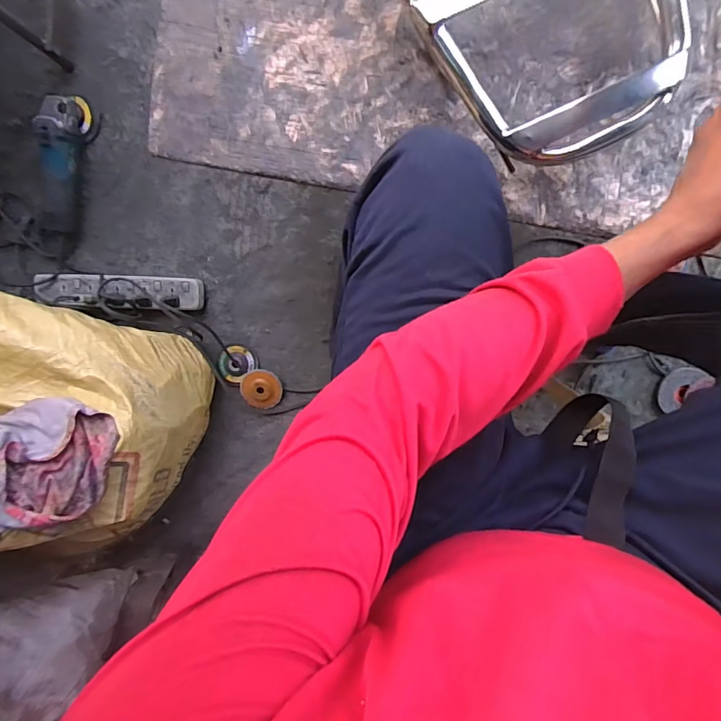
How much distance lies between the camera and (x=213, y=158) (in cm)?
49.7

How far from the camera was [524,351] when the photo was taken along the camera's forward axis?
0.309m

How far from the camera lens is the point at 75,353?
0.784 meters

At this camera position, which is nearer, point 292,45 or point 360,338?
point 360,338

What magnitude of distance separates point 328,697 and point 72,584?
0.891 metres

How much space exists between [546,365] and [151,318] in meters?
0.857

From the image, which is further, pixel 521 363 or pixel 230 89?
pixel 230 89

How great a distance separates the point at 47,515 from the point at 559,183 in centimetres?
82.7

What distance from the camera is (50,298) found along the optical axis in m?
0.946

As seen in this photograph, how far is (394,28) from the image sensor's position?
18.31 inches

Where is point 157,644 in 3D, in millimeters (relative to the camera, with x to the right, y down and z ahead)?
(-81, 114, 185)

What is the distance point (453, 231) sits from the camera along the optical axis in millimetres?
347

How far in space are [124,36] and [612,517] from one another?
3.725 ft

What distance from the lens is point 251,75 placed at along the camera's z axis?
18.96 inches

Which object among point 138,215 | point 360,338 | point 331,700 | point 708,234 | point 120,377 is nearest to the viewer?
point 331,700

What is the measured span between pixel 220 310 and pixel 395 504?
76.9 cm

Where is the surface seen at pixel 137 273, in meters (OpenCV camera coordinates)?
(-0.466, -0.183, 0.964)

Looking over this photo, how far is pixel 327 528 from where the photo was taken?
0.747ft

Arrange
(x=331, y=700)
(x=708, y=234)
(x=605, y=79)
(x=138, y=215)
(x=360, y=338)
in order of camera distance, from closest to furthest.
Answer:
(x=331, y=700) < (x=708, y=234) < (x=360, y=338) < (x=605, y=79) < (x=138, y=215)

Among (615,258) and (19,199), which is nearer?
(615,258)

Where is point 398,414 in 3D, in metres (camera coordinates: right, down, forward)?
(0.024, 0.035, 0.296)

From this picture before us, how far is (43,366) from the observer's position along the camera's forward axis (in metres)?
0.775

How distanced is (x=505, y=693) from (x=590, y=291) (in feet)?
0.749
